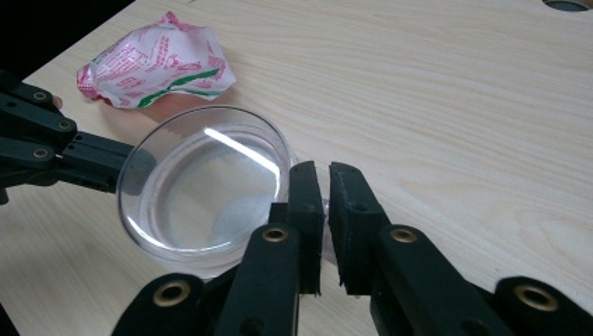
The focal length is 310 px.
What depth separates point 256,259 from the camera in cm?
6.1

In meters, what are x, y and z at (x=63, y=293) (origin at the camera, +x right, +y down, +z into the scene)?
(-0.177, 0.096, 0.229)

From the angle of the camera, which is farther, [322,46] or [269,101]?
[322,46]

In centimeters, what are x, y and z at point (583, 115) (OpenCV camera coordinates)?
(21.9, -4.0, 22.9)

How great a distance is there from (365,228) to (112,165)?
0.12 metres

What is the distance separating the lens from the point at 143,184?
0.14m

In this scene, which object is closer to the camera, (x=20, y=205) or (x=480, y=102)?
(x=480, y=102)

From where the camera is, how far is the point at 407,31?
1.050 ft

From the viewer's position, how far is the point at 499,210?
20.3 centimetres

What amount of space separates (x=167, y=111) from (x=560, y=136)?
0.35 meters

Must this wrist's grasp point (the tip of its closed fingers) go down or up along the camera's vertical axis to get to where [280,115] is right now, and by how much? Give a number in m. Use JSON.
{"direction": "up", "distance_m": 0.056}

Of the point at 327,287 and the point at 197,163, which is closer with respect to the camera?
the point at 197,163

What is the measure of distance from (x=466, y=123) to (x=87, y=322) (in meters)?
0.32

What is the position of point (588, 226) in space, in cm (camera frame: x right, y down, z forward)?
(18.1, 3.6, 18.8)

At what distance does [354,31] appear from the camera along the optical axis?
1.104ft

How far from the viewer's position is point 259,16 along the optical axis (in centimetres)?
39.0

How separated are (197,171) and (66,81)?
36.5 cm

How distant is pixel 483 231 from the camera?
19.7 centimetres

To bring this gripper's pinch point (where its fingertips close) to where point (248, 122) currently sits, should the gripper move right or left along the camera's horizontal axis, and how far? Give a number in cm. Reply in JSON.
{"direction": "left", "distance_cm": 3.2}

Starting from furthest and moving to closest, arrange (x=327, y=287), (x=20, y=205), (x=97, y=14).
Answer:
1. (x=97, y=14)
2. (x=20, y=205)
3. (x=327, y=287)

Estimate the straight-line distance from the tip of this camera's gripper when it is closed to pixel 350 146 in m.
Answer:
0.15

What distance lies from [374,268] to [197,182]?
0.10m

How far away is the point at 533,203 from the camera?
0.659 ft

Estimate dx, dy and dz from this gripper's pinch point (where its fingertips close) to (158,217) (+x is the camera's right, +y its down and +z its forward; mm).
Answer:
(-68, 15, 19)

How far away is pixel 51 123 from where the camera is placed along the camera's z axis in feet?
0.47

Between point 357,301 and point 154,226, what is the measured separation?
13.0 centimetres

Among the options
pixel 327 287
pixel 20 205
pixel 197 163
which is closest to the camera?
pixel 197 163
